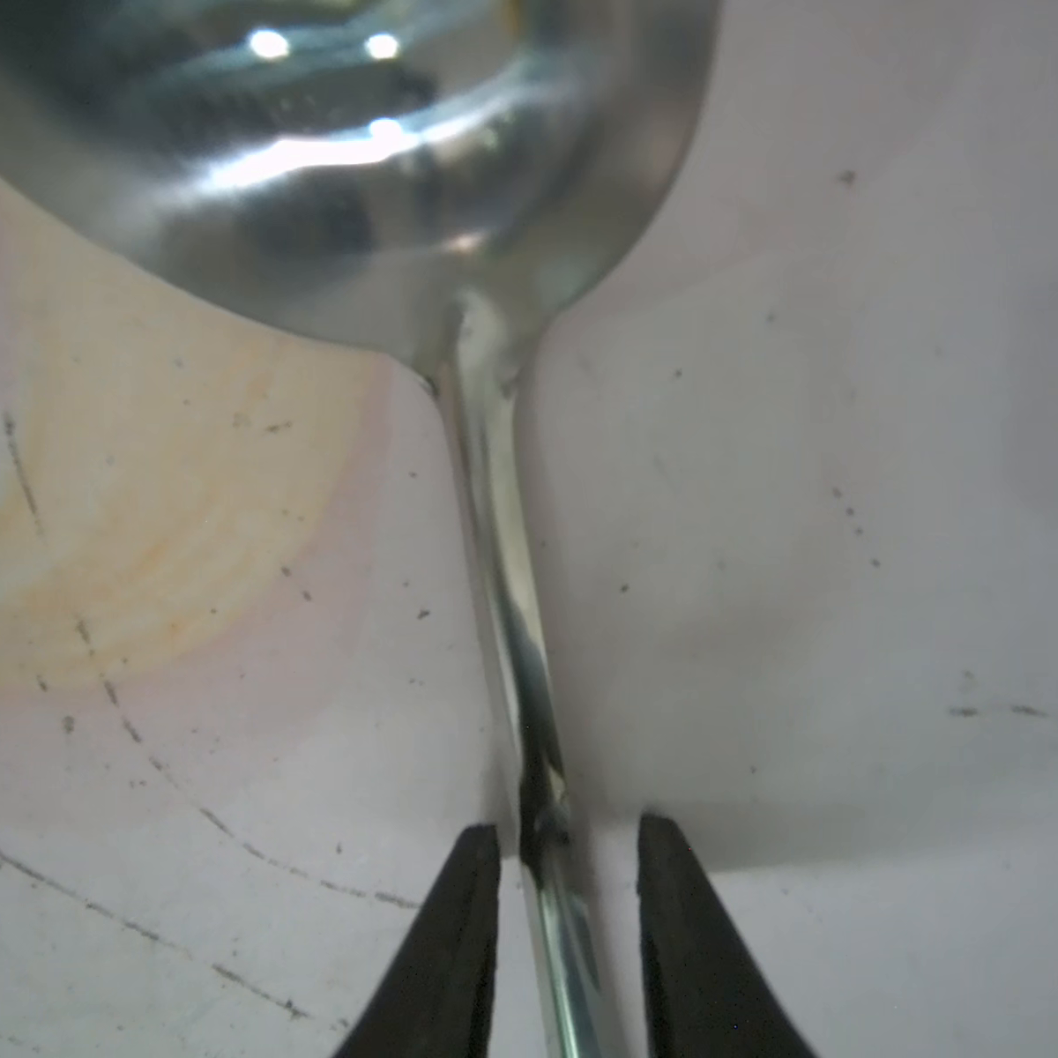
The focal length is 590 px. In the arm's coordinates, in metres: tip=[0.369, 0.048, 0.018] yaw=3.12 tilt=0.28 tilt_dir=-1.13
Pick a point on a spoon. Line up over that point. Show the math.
Spoon: pixel (389, 174)
Going straight down, the gripper lands at: (564, 849)
Error right in the image ≈ -0.023 m
Error up in the image ≈ 0.093 m
Image right, in the arm's axes = (cos(yaw), sin(yaw)) = (cos(3.12), sin(3.12)) = (-1.000, 0.022)
Image up, in the arm's axes = (-sin(yaw), cos(yaw)) = (-0.022, -1.000)
Move = error right * image right + error up * image up = -0.023 * (-1.000, 0.022) + 0.093 * (-0.022, -1.000) = (0.021, -0.094) m
Goal = tip + move = (0.369, 0.048) + (0.021, -0.094) = (0.390, -0.046) m
Distance to move = sqrt(0.021^2 + (-0.094)^2) = 0.096 m
Lined up already (within 0.02 m)? 0.096 >= 0.02, so no
